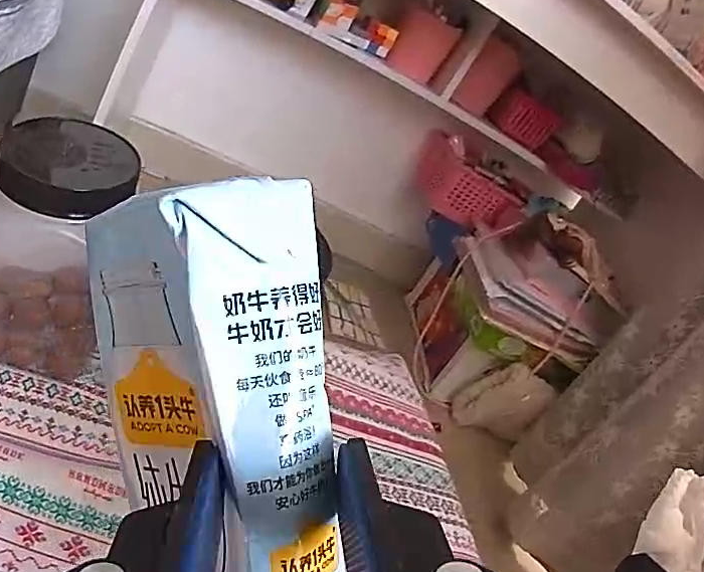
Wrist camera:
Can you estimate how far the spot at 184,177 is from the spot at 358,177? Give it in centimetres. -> 36.8 cm
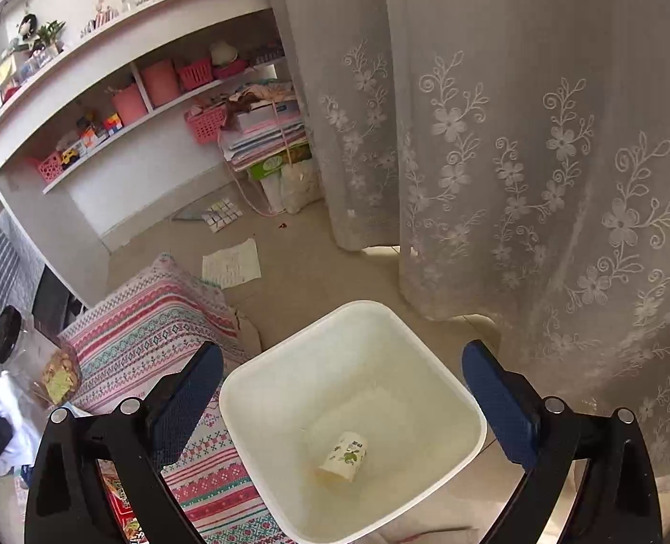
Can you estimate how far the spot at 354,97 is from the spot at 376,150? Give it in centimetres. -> 11.5 cm
